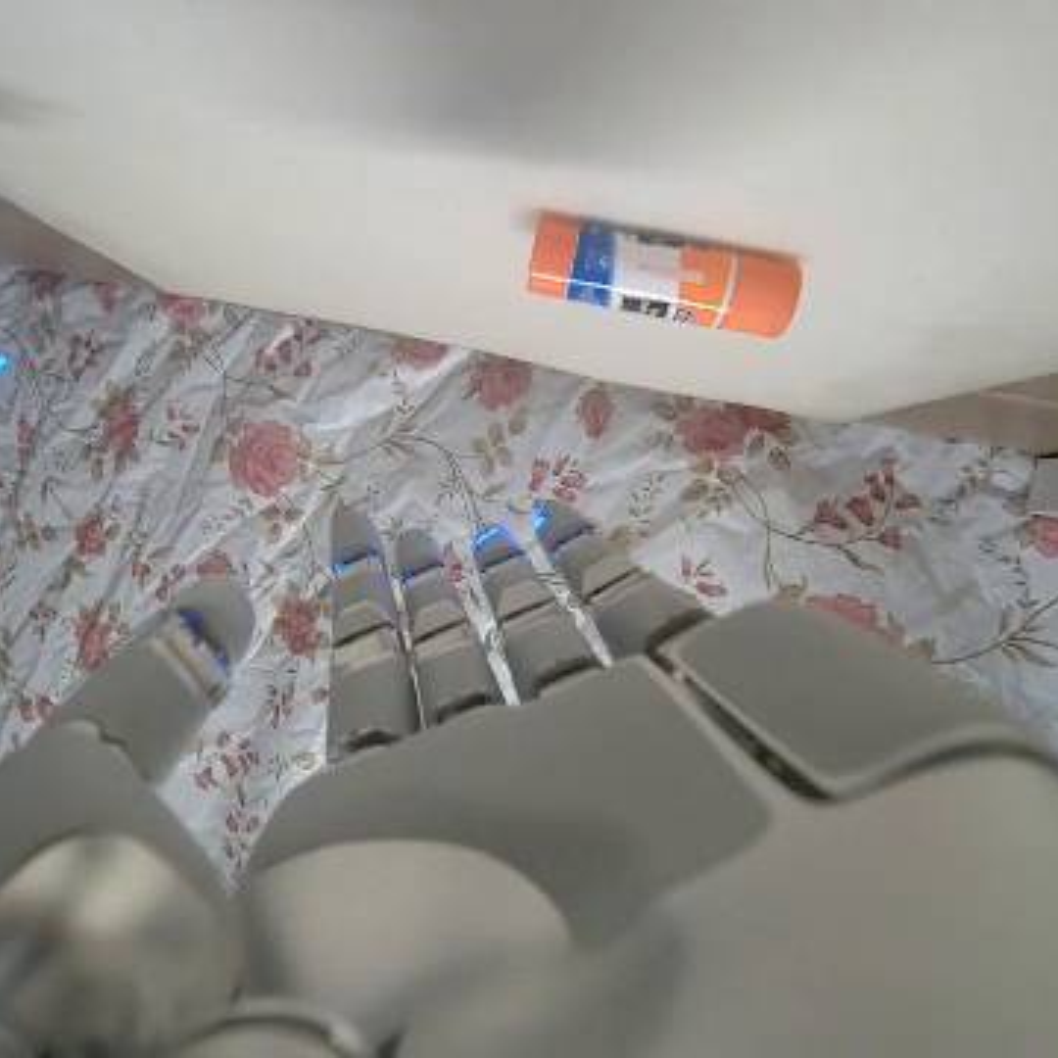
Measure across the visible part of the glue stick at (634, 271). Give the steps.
Actual size ≈ 10.7 cm
Edge pixels: (529, 253), (798, 301)
Size in pixels = √((798 − 529)² + (301 − 253)²) = 273 px
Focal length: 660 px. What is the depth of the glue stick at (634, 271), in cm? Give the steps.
Distance = focal length × actual size / size in pixels = 660 × 10.7 / 273 = 25.9 cm
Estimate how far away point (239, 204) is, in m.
0.334
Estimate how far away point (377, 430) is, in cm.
69.3
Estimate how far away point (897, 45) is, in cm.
14.0
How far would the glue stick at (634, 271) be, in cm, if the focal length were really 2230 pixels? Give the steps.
Distance = focal length × actual size / size in pixels = 2230 × 10.7 / 273 = 87.4 cm
